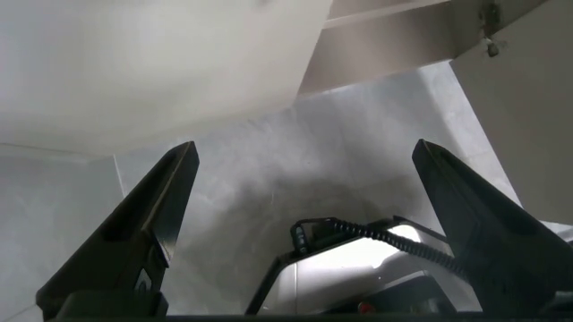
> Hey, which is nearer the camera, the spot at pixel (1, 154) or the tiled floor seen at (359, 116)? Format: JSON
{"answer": "spot at pixel (1, 154)"}
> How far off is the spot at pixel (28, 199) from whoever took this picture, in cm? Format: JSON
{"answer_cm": 42.7}
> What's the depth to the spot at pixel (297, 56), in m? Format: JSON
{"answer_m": 0.360}
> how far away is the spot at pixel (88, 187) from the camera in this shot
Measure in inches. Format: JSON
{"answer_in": 22.6}
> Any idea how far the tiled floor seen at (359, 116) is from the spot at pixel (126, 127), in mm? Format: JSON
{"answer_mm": 543}
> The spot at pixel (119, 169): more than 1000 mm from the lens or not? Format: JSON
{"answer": false}
